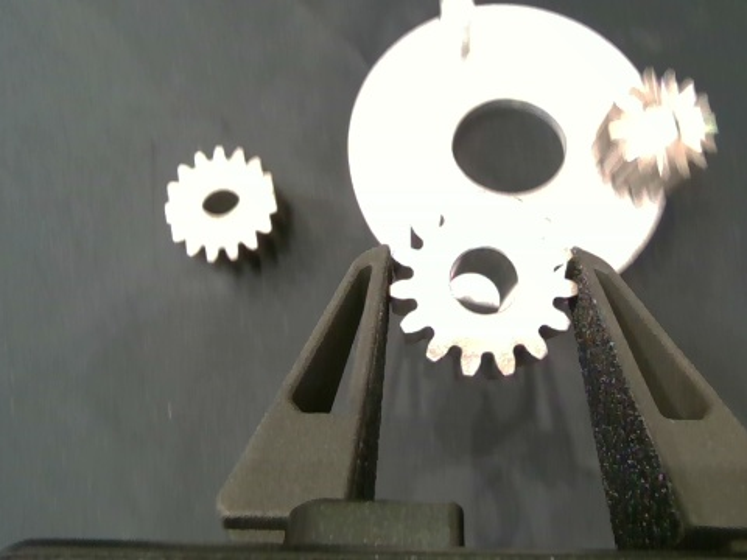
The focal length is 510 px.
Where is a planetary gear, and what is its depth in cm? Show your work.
Pixel: (223, 201)
Endpoints: (165, 213), (274, 194)
Apparent size = √((274 - 165)² + (213 - 194)²) = 111 px
True size ≈ 4.1 cm
Distance = focal length × true size / apparent size = 510 × 4.1 / 111 = 18.8 cm
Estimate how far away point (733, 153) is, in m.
0.223
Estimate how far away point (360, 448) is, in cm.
7.0
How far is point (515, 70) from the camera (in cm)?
22.1
